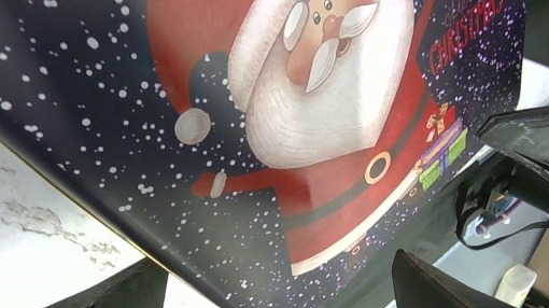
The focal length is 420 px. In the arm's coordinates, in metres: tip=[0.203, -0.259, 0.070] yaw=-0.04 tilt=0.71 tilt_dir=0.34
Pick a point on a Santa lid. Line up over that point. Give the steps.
Santa lid: pixel (226, 1)
Where the gripper would land: (276, 261)
Offset right in the picture ≈ -0.015 m
Offset up in the picture ≈ 0.086 m
Picture right, in the arm's axes = (cos(yaw), sin(yaw)) = (cos(-0.04), sin(-0.04)) = (0.999, -0.040)
Picture up, in the arm's axes = (-sin(yaw), cos(yaw)) = (0.040, 0.999)
Move = offset right × picture right + offset up × picture up = -0.015 × (0.999, -0.040) + 0.086 × (0.040, 0.999) = (-0.012, 0.087) m
Target = tip + move = (0.203, -0.259) + (-0.012, 0.087) = (0.191, -0.172) m
Distance to move = √((-0.012)² + 0.087²) = 0.088 m
Lined up before the move (within 0.02 m)? 0.088 ≥ 0.02, so no
